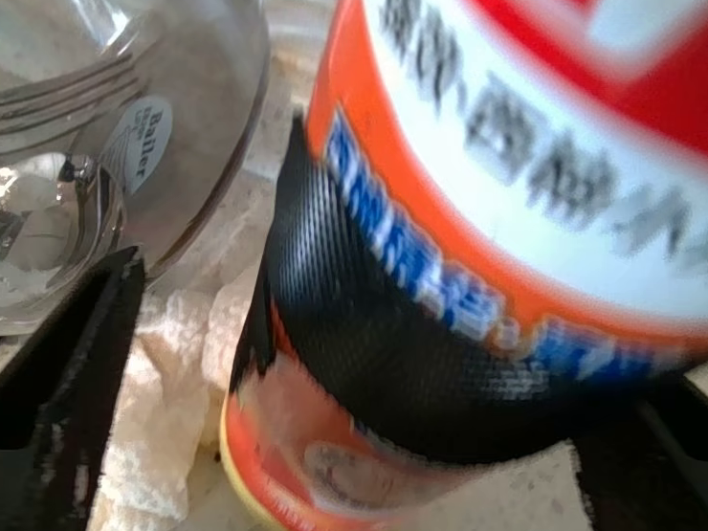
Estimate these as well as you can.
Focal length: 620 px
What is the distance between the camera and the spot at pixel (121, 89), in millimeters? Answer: 177
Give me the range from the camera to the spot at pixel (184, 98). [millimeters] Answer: 188
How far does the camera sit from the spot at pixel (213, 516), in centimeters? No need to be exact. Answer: 17
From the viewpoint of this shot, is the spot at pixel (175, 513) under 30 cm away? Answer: yes
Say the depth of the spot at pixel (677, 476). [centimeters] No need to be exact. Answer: 10
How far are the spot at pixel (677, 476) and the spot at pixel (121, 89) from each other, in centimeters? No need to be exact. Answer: 16
